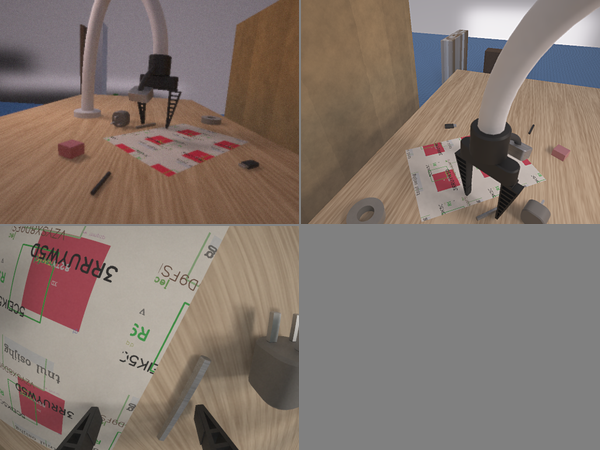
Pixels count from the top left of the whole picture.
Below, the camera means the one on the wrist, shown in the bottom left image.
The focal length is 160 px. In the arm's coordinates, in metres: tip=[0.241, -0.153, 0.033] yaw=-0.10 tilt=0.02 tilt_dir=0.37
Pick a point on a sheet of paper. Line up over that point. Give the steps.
Sheet of paper: pixel (84, 319)
Going straight down, the gripper lands at: (146, 409)
Gap right in the image ~ -0.032 m
Gap up in the image ~ 0.069 m
Image right, in the arm's axes = (cos(yaw), sin(yaw)) = (cos(-0.10), sin(-0.10)) = (0.995, -0.100)
Image up, in the arm's axes = (-sin(yaw), cos(yaw)) = (0.100, 0.995)
Move = gap right * image right + gap up * image up = -0.032 * (0.995, -0.100) + 0.069 * (0.100, 0.995) = (-0.025, 0.072) m
New position = tip + move = (0.241, -0.153) + (-0.025, 0.072) = (0.216, -0.081) m
Distance to move = sqrt((-0.025)**2 + 0.072**2) = 0.076 m
Lined up to begin with (within 0.02 m)? 0.076 >= 0.02, so no
